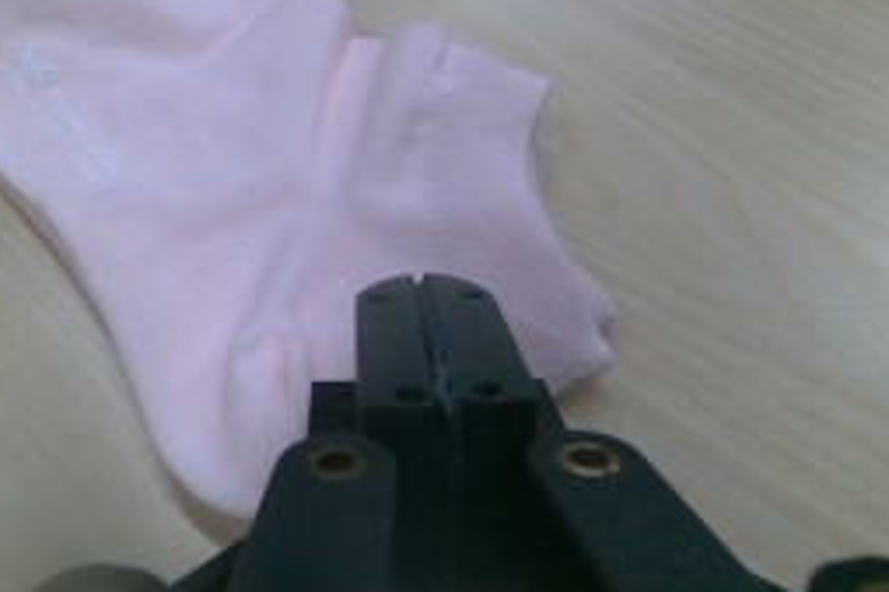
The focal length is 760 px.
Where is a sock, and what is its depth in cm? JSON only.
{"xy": [253, 162], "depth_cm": 13.6}
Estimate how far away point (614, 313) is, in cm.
13.0
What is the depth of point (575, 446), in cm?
6.6
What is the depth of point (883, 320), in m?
0.14
